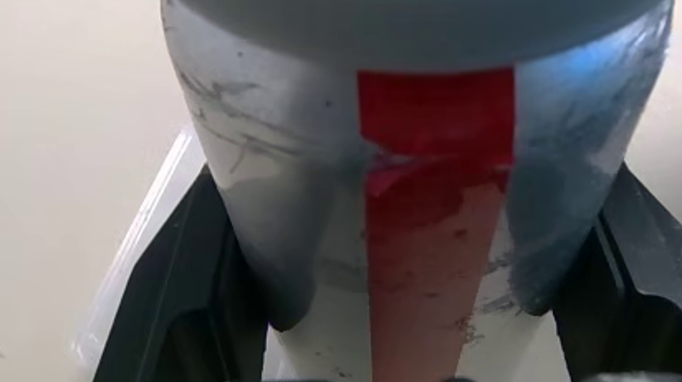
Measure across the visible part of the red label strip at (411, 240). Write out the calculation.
Real span ≈ 1.4 cm
Endpoints: (367, 242), (492, 239)
Span in the image = √((492 - 367)² + (242 - 239)²) = 125 px
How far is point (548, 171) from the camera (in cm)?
6.7
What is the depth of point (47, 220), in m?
0.263
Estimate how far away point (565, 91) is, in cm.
6.1
